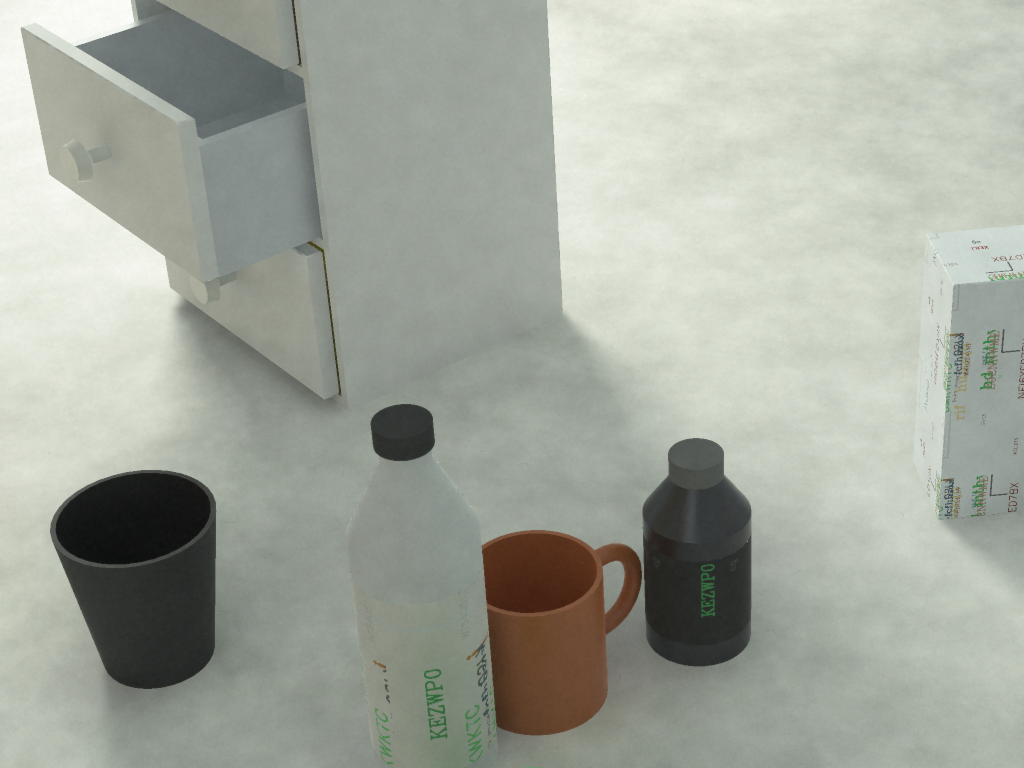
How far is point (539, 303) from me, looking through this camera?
About 4.8 ft.

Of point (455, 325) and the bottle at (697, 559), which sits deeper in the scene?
Point (455, 325).

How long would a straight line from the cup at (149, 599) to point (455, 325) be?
About 1.2 ft.

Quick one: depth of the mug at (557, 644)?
About 3.6 ft.

